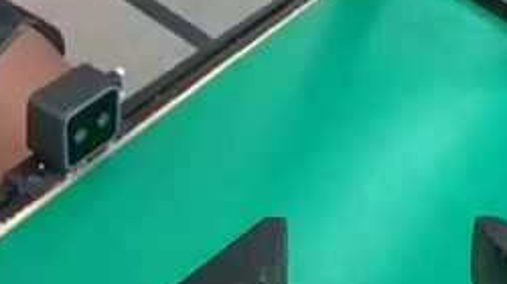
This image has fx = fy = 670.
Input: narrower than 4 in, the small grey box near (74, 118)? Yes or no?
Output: yes
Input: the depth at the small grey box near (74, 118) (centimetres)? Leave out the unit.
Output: 35.8
